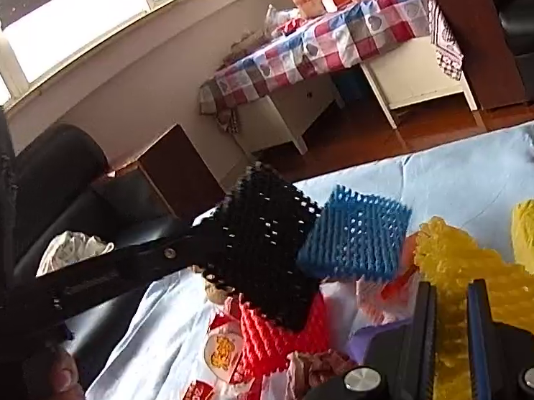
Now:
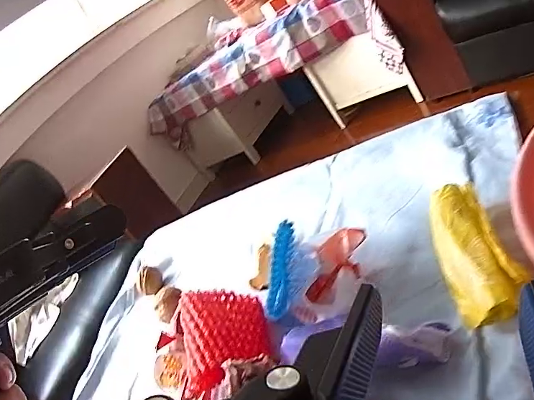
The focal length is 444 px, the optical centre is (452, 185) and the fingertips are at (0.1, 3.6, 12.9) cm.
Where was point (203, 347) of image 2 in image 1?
[262, 334]
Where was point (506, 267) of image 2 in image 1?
out of view
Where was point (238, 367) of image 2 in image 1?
[306, 360]
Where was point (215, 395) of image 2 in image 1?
[269, 383]
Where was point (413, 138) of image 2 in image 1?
[490, 149]
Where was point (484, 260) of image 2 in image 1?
out of view
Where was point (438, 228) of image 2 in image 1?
[520, 242]
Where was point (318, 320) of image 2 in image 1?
[386, 320]
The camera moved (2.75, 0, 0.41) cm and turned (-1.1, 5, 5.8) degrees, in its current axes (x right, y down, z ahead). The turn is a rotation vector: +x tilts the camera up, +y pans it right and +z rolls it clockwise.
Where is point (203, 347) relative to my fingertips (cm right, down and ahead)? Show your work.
Match in image 1: (262, 334)
Lens distortion: too large to triangulate
Estimated depth ≈ 23.6 cm
Right of the camera ≈ -15.8 cm
Down from the camera ≈ 10.2 cm
From the fingertips = (right, down, depth) − fingertips = (-15.8, 10.2, 23.6) − (0.1, 3.6, 12.9) = (-15.9, 6.6, 10.7) cm
Between the fingers? no
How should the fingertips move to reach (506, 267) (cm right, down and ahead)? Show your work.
Match in image 1: out of view, so can't triangulate
Estimated depth ≈ 20.7 cm
Right of the camera = (x − centre x) × depth ÷ focal length = (506 − 452) × 20.7 ÷ 444 = 2.5 cm
Down from the camera = (y − centre y) × depth ÷ focal length = (267 − 185) × 20.7 ÷ 444 = 3.8 cm
From the fingertips = (right, down, depth) − fingertips = (2.5, 3.8, 20.7) − (0.1, 3.6, 12.9) = (2.4, 0.2, 7.8) cm
Between the fingers? no
